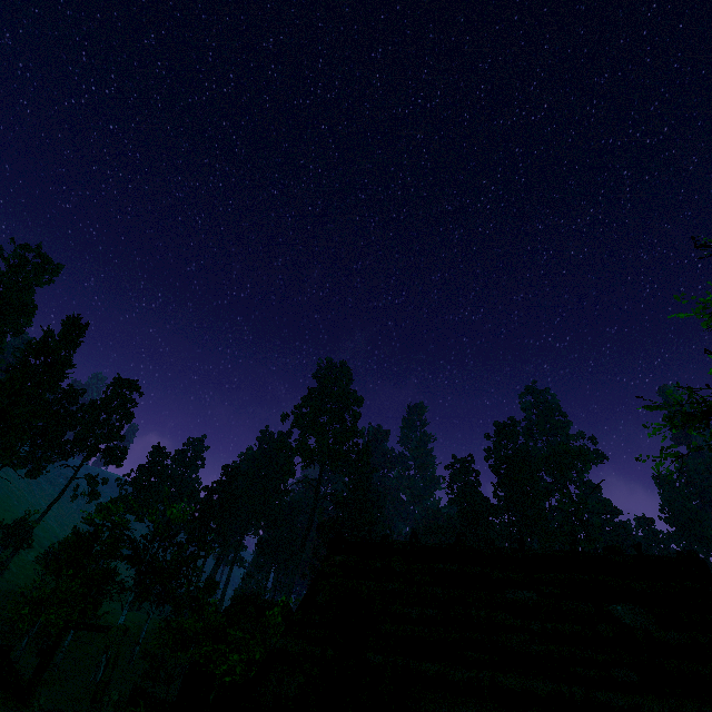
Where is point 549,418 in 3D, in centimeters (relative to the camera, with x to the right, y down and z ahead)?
(4043, 1316, 7456)

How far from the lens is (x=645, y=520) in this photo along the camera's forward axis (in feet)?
257

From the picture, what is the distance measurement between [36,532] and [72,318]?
44.7 metres

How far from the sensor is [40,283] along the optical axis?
60.3m

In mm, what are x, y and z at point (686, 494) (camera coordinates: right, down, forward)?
(66938, 28013, 72000)

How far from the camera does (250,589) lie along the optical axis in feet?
258

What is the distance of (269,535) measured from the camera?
6956 cm

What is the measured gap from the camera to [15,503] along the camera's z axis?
7462cm

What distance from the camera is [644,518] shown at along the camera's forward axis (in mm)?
78562

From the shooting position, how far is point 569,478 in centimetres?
7050

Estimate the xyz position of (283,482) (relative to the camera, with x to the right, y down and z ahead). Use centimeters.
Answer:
(-1451, 2514, 7088)

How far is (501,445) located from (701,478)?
49870 mm

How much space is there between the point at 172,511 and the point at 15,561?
42.4 meters

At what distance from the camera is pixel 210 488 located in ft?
203

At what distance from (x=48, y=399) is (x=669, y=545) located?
383 ft

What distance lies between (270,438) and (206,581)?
37.0 m

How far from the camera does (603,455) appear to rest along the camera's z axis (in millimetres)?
69438
